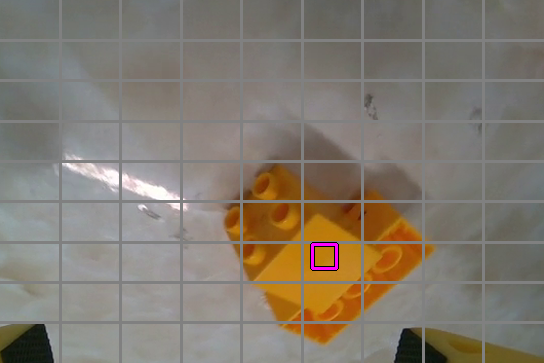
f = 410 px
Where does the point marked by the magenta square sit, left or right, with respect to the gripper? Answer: Right
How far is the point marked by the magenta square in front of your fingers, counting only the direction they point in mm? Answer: Approx. 40 millimetres
